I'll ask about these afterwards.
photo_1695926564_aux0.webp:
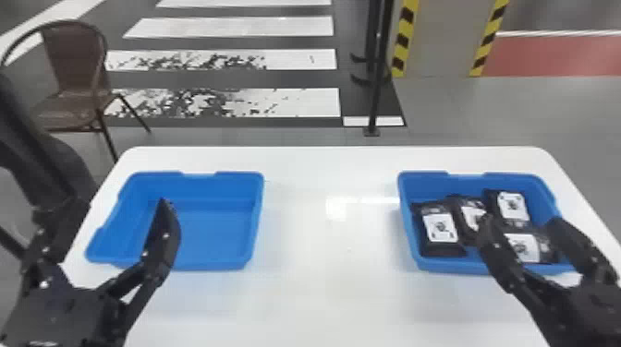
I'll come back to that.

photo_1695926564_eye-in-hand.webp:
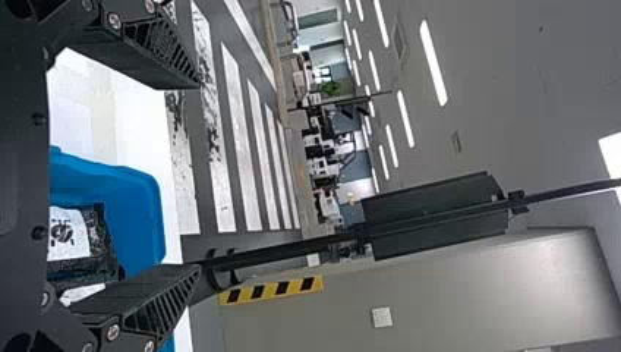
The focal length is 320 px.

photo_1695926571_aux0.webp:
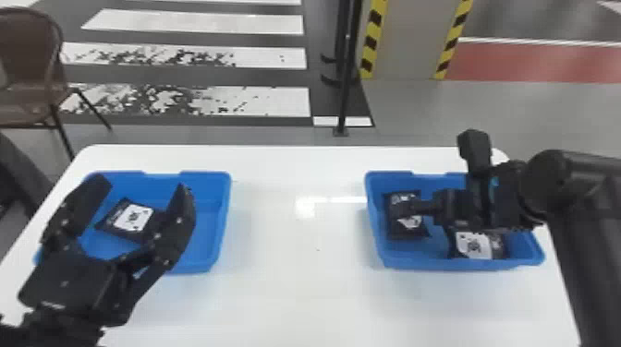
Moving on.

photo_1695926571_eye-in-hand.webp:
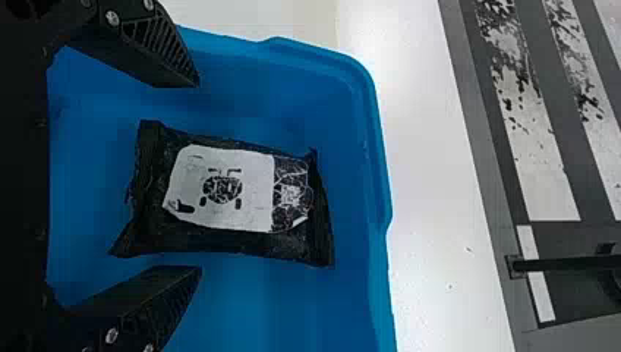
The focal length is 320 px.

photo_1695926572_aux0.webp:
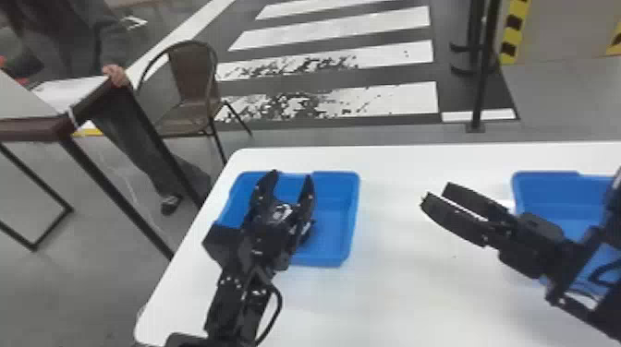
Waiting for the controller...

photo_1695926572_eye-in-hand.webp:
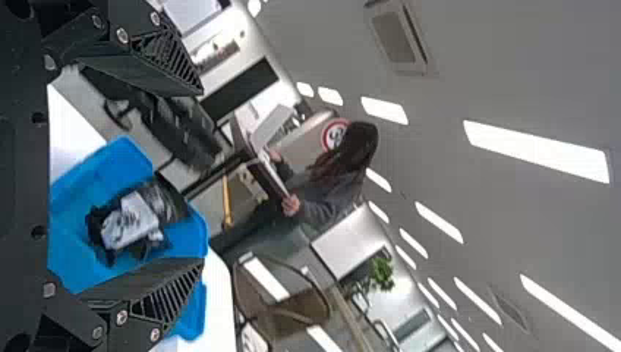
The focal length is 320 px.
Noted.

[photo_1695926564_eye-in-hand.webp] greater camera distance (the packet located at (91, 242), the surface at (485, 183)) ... surface at (485, 183)
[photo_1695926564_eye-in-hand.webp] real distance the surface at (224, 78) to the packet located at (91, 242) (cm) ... 347
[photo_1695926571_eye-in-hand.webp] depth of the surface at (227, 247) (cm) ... 20
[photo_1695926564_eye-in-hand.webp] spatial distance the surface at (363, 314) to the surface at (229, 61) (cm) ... 318
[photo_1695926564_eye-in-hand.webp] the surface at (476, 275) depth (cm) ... 219
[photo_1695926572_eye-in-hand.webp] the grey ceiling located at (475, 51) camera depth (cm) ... 243
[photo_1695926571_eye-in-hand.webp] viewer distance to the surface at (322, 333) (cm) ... 22
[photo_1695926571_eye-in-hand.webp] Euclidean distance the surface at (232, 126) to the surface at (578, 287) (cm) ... 188
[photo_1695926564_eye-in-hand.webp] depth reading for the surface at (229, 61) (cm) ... 386
